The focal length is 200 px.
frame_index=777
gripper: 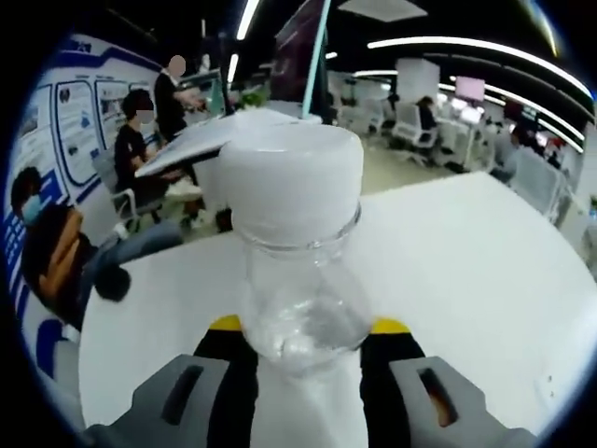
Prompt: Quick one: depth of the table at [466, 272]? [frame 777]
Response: about 20.6 cm

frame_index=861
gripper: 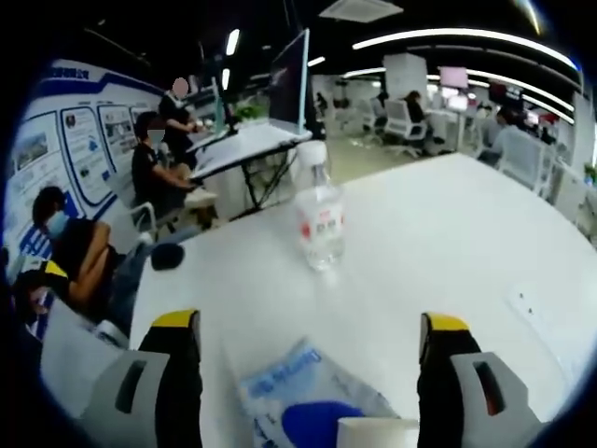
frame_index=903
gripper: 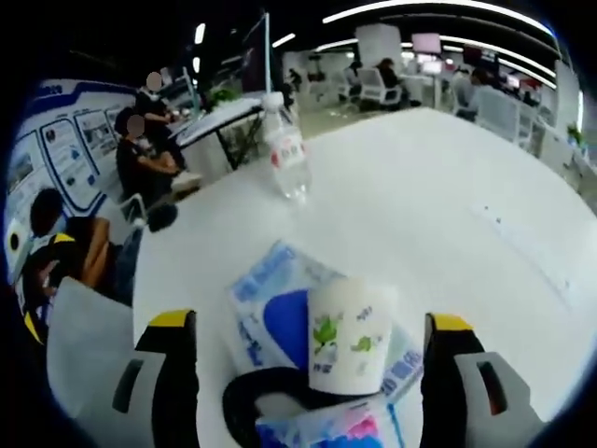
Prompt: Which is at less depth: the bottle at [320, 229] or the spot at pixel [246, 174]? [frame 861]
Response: the bottle at [320, 229]

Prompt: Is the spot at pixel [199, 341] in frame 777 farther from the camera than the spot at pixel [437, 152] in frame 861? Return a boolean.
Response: false

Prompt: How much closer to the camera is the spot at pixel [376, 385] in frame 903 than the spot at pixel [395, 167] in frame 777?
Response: 231.4 cm

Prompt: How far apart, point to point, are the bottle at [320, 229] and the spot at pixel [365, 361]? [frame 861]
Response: about 16.2 cm

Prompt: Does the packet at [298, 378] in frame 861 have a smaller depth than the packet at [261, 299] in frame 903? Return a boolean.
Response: true

